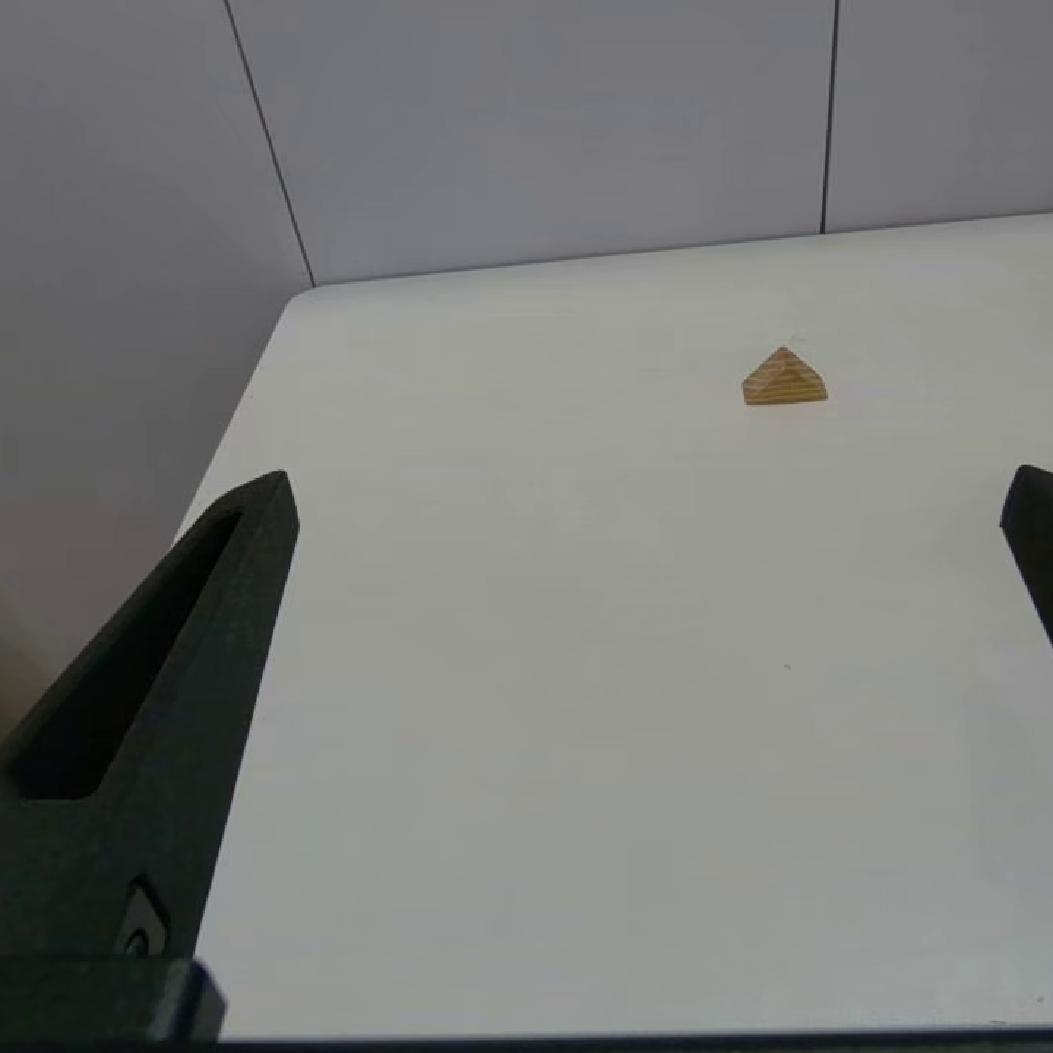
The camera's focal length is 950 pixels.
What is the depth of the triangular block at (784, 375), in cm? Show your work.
True size ~ 4.2 cm
Edge pixels: (747, 377), (818, 374)
Size in pixels = sqrt((818 - 747)**2 + (377 - 374)**2) = 71 px
Distance from the camera = focal length * true size / size in pixels = 950 * 4.2 / 71 = 56.2 cm
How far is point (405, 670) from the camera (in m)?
0.423
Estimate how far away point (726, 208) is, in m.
0.703
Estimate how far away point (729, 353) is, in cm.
60.0
